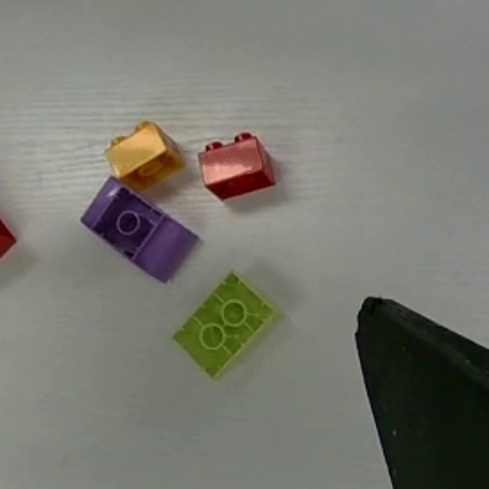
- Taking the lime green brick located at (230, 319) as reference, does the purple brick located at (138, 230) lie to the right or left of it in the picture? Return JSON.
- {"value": "left"}
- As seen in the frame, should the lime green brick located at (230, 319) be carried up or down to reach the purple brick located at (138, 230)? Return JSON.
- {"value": "up"}
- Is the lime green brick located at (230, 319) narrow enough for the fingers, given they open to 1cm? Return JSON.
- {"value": false}
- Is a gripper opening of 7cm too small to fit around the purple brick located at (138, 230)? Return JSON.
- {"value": false}
